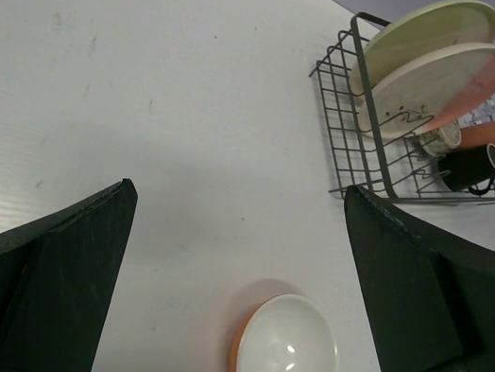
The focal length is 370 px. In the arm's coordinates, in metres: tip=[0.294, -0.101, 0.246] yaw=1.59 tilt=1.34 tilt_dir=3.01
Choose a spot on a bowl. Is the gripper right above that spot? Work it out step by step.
Bowl: pixel (285, 336)
Going straight down, the gripper lands at: (103, 254)
Error right in the picture ≈ 0.204 m
Error up in the picture ≈ -0.069 m
Picture right, in the arm's axes = (cos(yaw), sin(yaw)) = (cos(1.59), sin(1.59)) = (-0.019, 1.000)
Picture up, in the arm's axes = (-sin(yaw), cos(yaw)) = (-1.000, -0.019)
Move = error right * picture right + error up * picture up = 0.204 * (-0.019, 1.000) + (-0.069) * (-1.000, -0.019) = (0.065, 0.205) m
Target = tip + move = (0.294, -0.101) + (0.065, 0.205) = (0.359, 0.104) m
Distance to move = sqrt(0.065^2 + 0.205^2) = 0.215 m
Lined up (within 0.02 m)? 0.215 >= 0.02, so no
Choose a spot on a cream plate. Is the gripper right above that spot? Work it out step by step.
Cream plate: pixel (447, 82)
Going straight down, the gripper lands at: (103, 254)
Error right in the picture ≈ 0.363 m
Error up in the picture ≈ 0.237 m
Picture right, in the arm's axes = (cos(yaw), sin(yaw)) = (cos(1.59), sin(1.59)) = (-0.019, 1.000)
Picture up, in the arm's axes = (-sin(yaw), cos(yaw)) = (-1.000, -0.019)
Move = error right * picture right + error up * picture up = 0.363 * (-0.019, 1.000) + 0.237 * (-1.000, -0.019) = (-0.244, 0.358) m
Target = tip + move = (0.294, -0.101) + (-0.244, 0.358) = (0.050, 0.257) m
Distance to move = sqrt((-0.244)^2 + 0.358^2) = 0.433 m
Lined up (within 0.02 m)? 0.433 >= 0.02, so no
